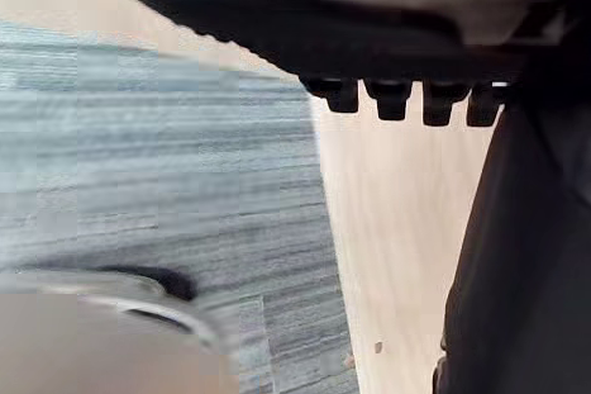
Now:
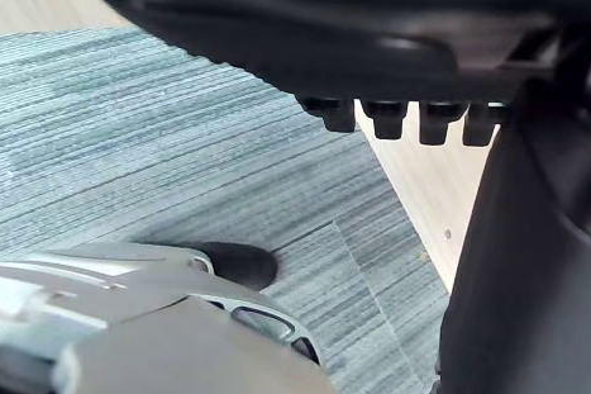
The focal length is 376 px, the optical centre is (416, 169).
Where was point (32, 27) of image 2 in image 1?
[17, 18]
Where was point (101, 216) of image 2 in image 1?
[7, 227]
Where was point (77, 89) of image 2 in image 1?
[42, 87]
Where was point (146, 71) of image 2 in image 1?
[123, 88]
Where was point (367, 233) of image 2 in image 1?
[293, 319]
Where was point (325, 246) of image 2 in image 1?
[241, 323]
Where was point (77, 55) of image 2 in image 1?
[59, 55]
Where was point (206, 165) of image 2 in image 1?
[145, 201]
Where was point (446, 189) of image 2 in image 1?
[392, 295]
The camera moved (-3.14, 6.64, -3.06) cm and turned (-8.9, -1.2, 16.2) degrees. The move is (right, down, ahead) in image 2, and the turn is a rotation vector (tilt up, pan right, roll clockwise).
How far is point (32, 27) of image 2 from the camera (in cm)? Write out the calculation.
Match in image 1: (17, 18)
Lens distortion: too large to triangulate
Depth ≈ 44.8 cm
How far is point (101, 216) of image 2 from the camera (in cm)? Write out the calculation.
Match in image 1: (7, 227)
Lens distortion: too large to triangulate
Depth ≈ 48.7 cm
